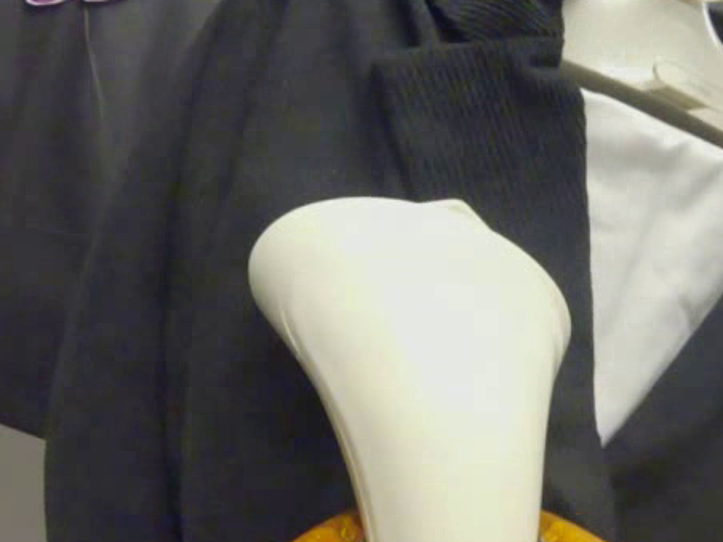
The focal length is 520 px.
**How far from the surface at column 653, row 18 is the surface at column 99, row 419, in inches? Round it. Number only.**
12

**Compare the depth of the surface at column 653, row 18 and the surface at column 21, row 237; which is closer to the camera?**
surface at column 653, row 18

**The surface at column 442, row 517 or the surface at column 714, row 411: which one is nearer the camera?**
surface at column 442, row 517

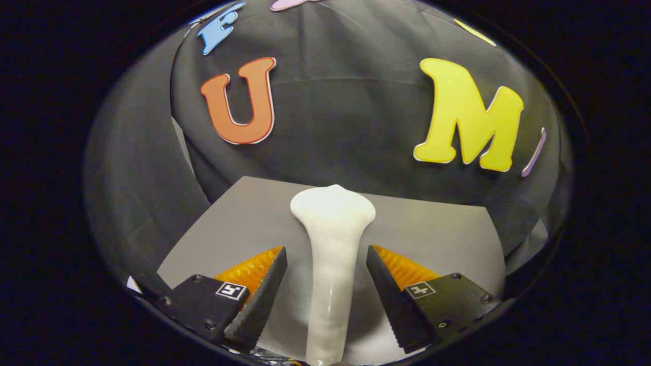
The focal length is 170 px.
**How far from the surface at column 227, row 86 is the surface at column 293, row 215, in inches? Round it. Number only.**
18

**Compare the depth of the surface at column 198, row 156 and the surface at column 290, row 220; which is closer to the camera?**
surface at column 290, row 220

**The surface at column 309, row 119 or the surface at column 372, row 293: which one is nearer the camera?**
surface at column 372, row 293

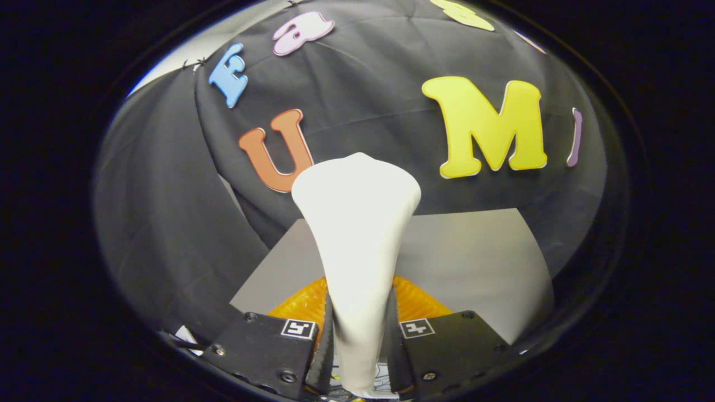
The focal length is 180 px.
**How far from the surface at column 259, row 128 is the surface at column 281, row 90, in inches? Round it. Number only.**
7

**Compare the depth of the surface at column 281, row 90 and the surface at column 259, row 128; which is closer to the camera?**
surface at column 281, row 90

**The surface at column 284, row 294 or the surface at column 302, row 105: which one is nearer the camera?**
surface at column 284, row 294

